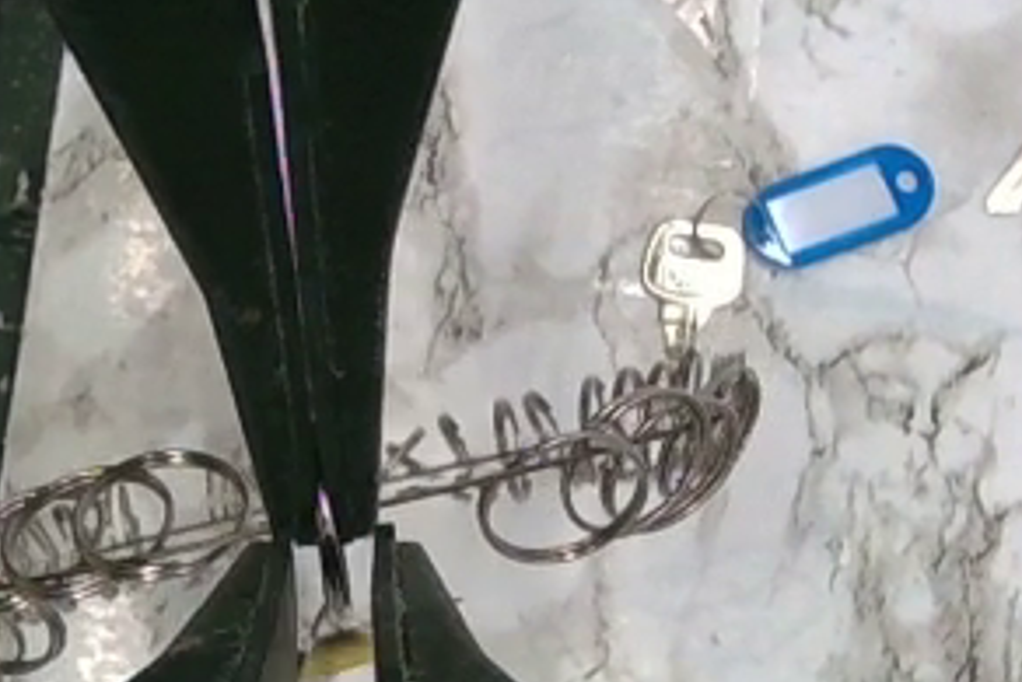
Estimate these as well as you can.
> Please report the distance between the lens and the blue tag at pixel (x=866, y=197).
13.6 inches
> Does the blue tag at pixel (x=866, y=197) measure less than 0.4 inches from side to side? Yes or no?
no
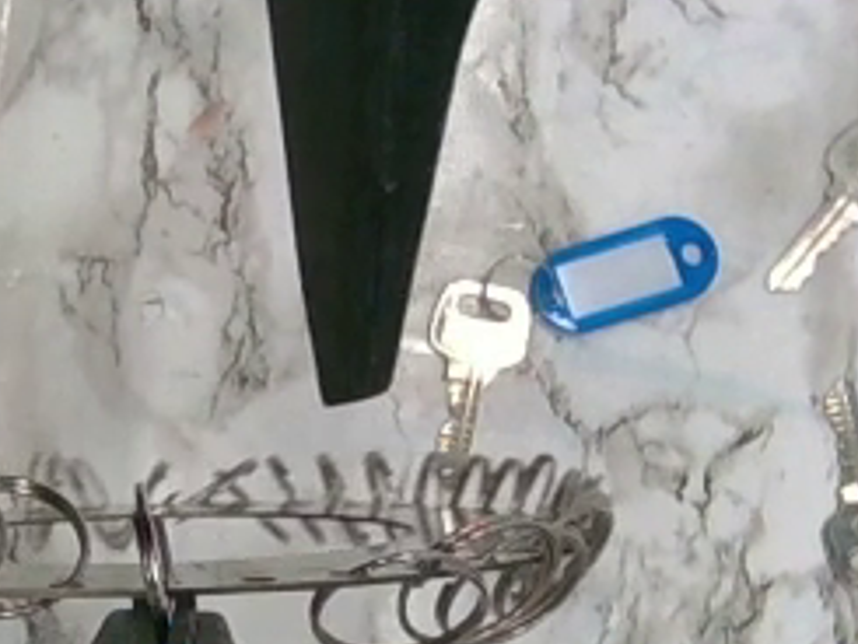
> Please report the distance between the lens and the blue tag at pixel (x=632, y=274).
13.8 inches
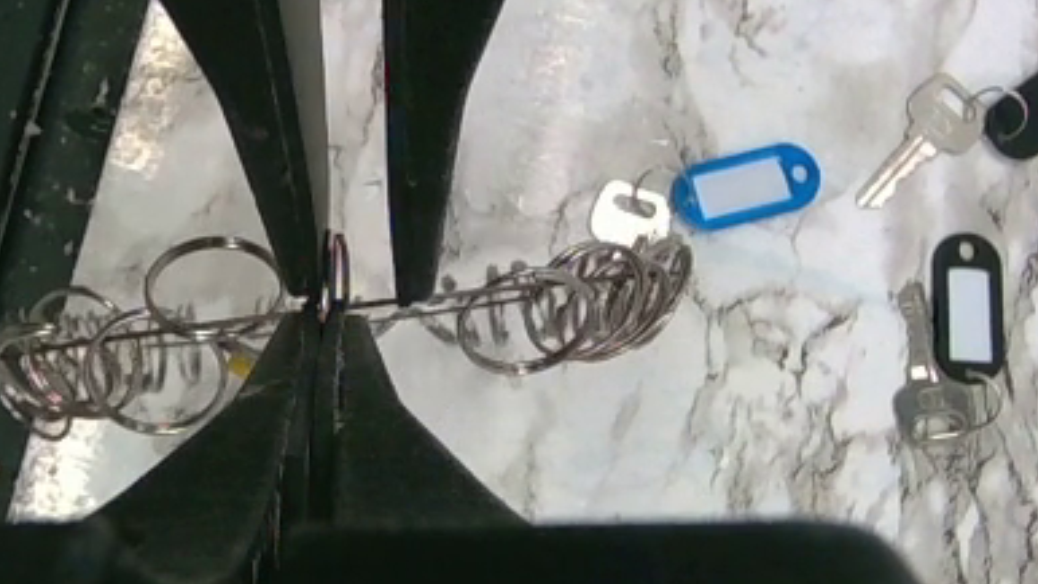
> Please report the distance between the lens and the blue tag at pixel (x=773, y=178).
13.4 inches
